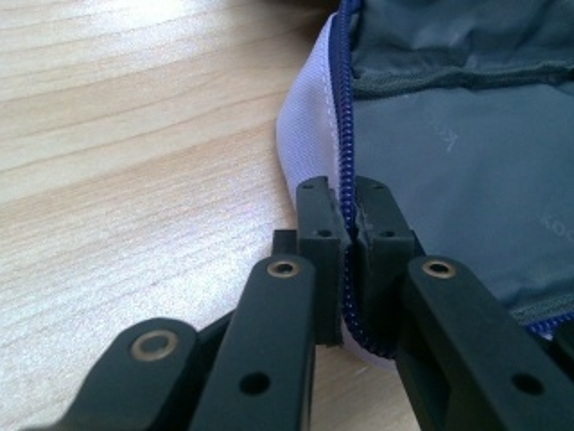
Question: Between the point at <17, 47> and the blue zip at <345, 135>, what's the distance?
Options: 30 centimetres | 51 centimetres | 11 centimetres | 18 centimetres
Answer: 11 centimetres

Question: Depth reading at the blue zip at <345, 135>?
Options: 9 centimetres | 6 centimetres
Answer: 9 centimetres

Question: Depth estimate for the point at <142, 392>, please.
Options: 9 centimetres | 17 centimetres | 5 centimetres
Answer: 5 centimetres

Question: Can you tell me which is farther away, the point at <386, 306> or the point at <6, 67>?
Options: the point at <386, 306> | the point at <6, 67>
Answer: the point at <6, 67>

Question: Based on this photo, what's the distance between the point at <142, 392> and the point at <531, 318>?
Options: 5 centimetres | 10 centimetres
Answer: 10 centimetres

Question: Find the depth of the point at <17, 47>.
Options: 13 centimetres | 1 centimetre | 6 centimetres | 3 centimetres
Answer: 13 centimetres

